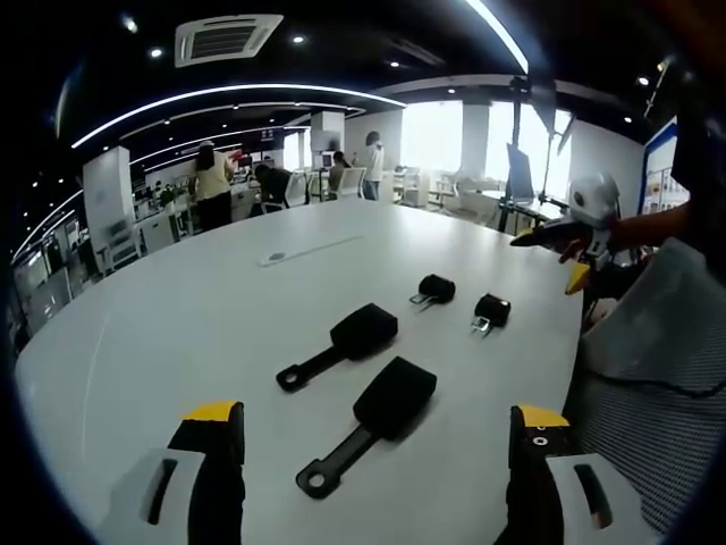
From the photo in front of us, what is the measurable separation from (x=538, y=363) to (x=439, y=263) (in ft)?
1.00

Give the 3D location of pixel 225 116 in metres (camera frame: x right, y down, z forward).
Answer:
(-3.645, -4.245, 3.893)

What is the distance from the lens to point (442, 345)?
296 mm

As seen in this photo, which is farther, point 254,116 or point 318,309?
point 254,116

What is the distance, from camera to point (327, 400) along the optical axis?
8.84 inches

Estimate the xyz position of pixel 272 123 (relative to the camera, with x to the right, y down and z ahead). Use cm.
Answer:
(-284.7, -469.3, 516.0)

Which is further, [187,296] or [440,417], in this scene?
[187,296]

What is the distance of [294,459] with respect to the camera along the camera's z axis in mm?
165

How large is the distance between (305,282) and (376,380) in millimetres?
266

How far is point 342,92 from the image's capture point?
3.84m

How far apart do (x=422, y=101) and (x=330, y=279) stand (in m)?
5.28

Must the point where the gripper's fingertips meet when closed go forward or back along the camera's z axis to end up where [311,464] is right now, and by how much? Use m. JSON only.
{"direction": "forward", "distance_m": 0.044}

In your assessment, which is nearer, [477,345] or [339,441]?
[339,441]

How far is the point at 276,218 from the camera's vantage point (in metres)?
0.83

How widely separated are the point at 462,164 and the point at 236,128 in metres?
5.84

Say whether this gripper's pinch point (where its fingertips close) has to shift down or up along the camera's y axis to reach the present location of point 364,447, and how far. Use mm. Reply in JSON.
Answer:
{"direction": "down", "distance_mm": 83}

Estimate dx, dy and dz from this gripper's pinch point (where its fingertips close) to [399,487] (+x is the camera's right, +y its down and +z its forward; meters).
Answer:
(0.018, 0.106, 0.032)

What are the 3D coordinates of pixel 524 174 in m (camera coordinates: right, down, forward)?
(0.888, -0.673, 1.086)

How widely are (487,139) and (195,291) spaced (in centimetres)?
467.8

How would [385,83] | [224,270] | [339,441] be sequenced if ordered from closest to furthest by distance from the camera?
[339,441] < [224,270] < [385,83]

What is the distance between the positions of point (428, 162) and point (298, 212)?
168.55 inches

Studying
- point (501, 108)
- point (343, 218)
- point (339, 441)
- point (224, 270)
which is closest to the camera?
point (339, 441)

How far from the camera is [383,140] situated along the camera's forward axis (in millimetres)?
4784

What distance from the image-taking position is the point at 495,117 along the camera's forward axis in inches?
121.32

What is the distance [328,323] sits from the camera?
33.2cm

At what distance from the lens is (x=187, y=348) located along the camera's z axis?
10.10 inches

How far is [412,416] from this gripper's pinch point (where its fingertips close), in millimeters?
103
